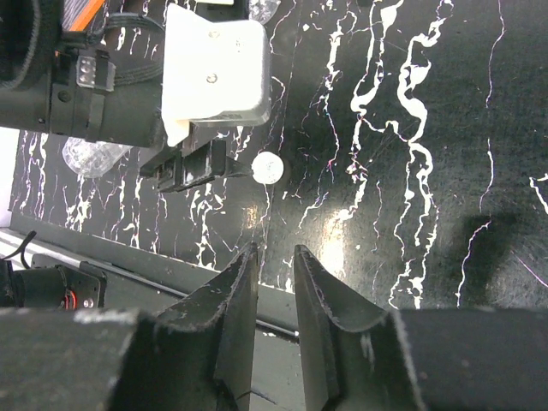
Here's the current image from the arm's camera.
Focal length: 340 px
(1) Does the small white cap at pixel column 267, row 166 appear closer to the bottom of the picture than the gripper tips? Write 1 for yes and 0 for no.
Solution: 0
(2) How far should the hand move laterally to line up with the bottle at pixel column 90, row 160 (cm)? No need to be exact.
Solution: 24 cm left
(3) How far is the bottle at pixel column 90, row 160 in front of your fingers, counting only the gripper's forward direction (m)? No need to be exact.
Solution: 0.25 m
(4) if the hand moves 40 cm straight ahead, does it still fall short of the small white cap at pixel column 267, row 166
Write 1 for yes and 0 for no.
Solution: 0
